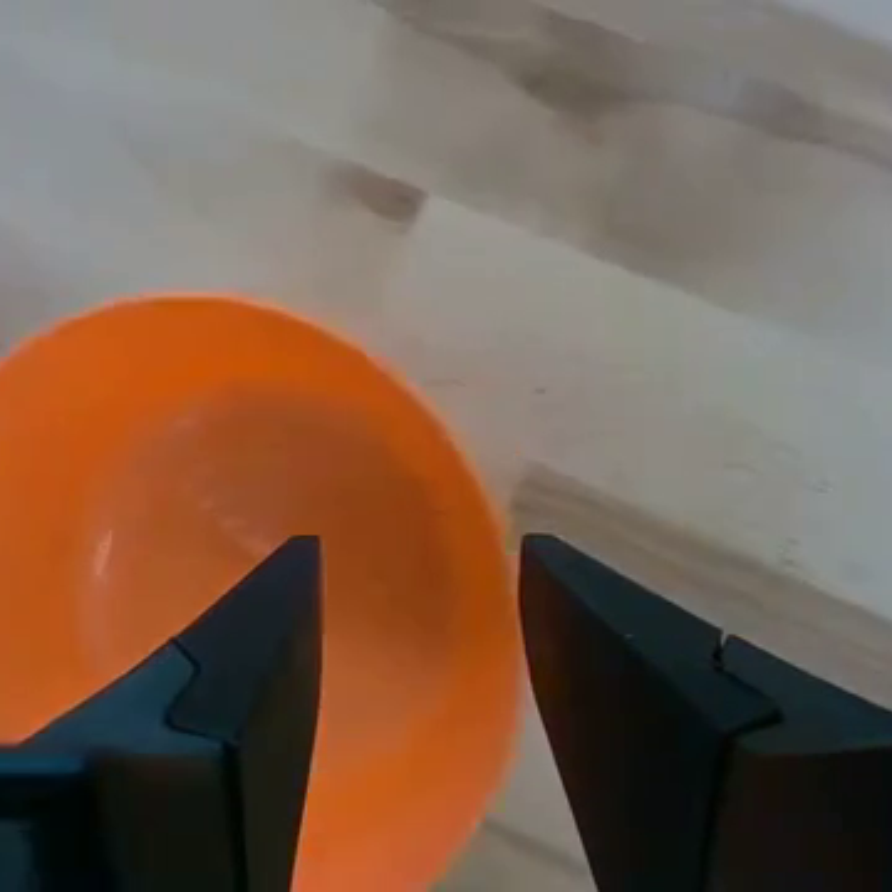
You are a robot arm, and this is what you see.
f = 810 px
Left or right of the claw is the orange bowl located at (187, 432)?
Left, judging by the image.
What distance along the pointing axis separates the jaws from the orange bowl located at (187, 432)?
Close to 3.1 inches.
